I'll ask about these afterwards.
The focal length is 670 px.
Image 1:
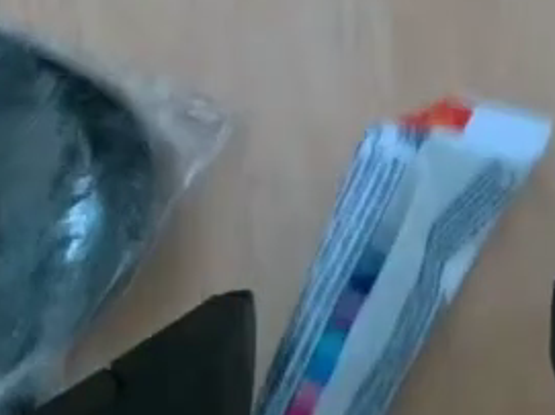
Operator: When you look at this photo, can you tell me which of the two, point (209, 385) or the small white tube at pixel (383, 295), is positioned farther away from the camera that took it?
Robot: the small white tube at pixel (383, 295)
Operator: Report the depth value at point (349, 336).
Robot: 4.3 inches
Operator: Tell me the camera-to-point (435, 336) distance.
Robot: 5.0 inches
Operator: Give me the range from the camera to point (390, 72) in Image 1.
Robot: 5.5 inches
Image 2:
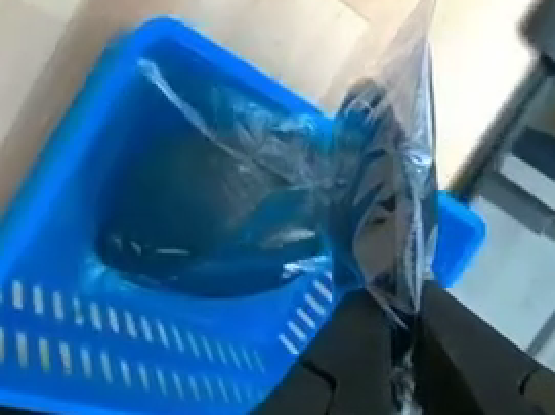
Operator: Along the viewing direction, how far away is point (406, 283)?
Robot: 3.8 inches
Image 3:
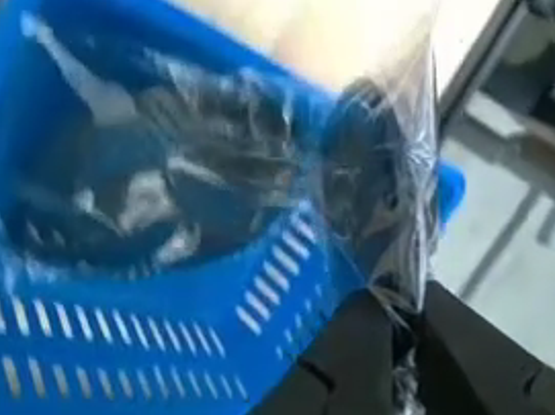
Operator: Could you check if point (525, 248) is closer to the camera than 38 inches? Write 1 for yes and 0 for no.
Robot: 0
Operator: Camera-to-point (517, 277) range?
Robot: 56.3 inches
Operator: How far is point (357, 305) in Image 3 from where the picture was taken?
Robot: 3.8 inches
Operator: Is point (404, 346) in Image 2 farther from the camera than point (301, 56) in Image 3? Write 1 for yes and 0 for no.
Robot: 0
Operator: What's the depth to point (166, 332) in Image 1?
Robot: 3.5 inches
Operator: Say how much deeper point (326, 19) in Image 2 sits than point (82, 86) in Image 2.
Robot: 1.3 inches
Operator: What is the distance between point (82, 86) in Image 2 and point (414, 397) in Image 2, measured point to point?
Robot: 6.2 inches
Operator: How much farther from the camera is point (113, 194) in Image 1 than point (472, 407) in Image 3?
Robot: 2.4 inches
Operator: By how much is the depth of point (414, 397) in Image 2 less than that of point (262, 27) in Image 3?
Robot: 4.8 inches
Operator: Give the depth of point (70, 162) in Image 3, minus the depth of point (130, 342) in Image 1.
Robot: 2.3 inches
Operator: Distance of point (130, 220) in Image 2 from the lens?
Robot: 9.4 inches
